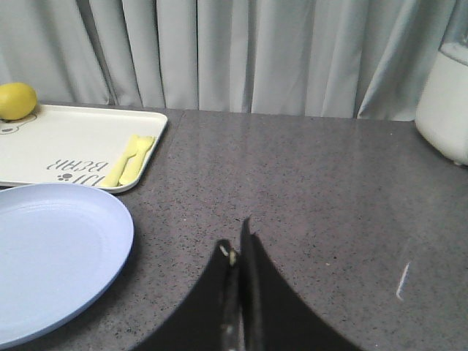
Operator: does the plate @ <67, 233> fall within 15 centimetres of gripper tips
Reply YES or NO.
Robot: NO.
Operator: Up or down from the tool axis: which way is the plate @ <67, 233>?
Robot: Down.
